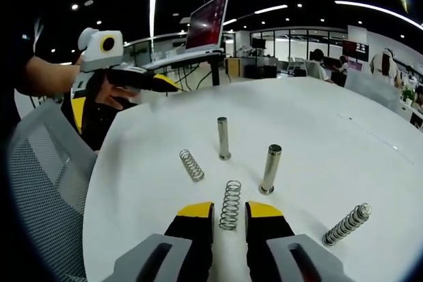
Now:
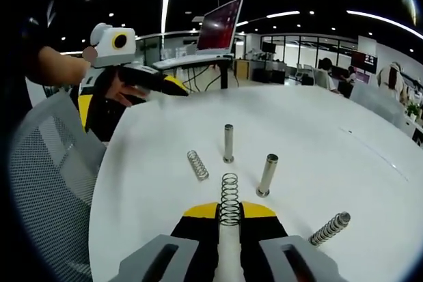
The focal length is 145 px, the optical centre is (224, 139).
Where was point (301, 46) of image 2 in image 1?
[290, 39]
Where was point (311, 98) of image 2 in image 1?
[306, 89]
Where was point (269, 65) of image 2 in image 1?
[260, 61]
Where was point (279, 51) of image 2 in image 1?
[270, 46]
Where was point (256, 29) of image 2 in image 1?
[245, 26]
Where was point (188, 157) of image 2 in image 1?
[181, 157]
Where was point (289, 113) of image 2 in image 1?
[285, 104]
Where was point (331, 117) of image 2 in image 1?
[328, 106]
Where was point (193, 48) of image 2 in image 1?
[182, 49]
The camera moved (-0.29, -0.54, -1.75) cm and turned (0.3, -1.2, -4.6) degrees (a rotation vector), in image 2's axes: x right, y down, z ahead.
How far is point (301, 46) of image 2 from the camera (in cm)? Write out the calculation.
Match in image 1: (290, 39)
Lens distortion: too large to triangulate
Depth ≈ 430.3 cm
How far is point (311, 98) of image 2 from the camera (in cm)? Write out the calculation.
Match in image 1: (306, 89)
Lens distortion: too large to triangulate
Depth ≈ 55.9 cm
